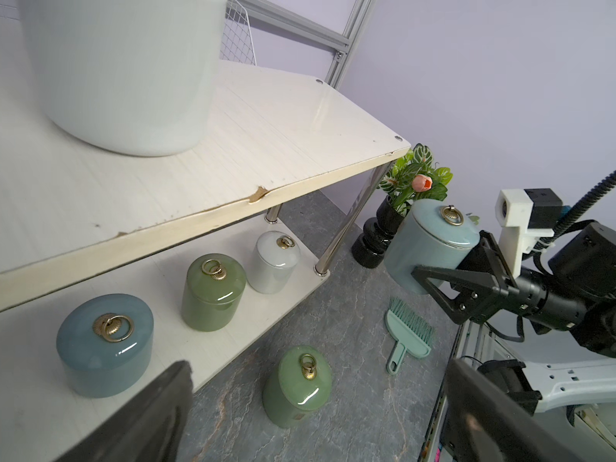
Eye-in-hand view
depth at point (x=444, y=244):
264 mm
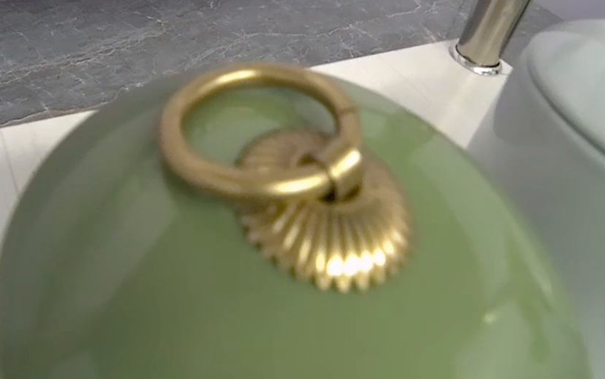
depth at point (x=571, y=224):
115 mm
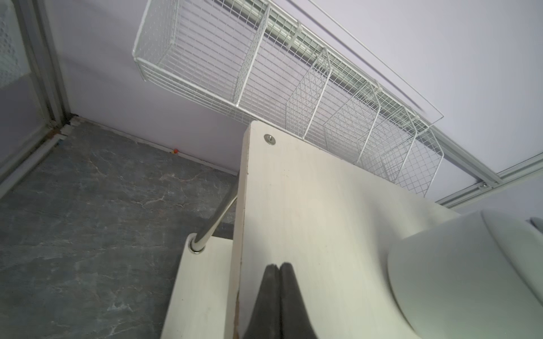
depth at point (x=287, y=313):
63 mm
